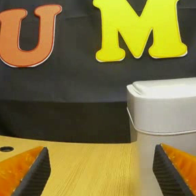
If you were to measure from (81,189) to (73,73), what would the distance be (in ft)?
1.524

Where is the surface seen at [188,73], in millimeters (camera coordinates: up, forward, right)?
(89, 724, 321)

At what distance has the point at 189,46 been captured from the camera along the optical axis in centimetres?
71.1

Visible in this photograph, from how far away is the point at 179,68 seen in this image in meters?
0.727

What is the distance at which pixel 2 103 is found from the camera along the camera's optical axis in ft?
2.693

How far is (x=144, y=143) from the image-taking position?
0.222m

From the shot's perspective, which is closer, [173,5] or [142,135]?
[142,135]

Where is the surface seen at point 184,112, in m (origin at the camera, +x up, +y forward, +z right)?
(-0.018, 0.196, 0.082)

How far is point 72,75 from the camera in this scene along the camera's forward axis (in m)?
0.773

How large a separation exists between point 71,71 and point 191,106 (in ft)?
2.037

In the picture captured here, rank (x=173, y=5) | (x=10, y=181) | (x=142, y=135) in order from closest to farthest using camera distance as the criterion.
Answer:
(x=10, y=181)
(x=142, y=135)
(x=173, y=5)

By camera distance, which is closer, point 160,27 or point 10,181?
point 10,181

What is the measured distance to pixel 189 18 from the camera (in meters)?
0.695

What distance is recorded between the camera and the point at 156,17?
2.365 ft

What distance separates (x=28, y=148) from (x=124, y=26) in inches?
23.43

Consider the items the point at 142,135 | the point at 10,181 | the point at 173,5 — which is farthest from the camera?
the point at 173,5

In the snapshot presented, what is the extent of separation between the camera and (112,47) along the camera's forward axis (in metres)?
0.756

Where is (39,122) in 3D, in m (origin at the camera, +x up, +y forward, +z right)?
(-0.112, 0.800, -0.221)

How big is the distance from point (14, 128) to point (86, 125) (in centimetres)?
30.3

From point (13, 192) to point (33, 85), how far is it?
0.733 m

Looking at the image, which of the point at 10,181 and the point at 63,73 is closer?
the point at 10,181

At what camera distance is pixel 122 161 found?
0.606 meters

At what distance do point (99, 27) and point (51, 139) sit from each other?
50.8cm
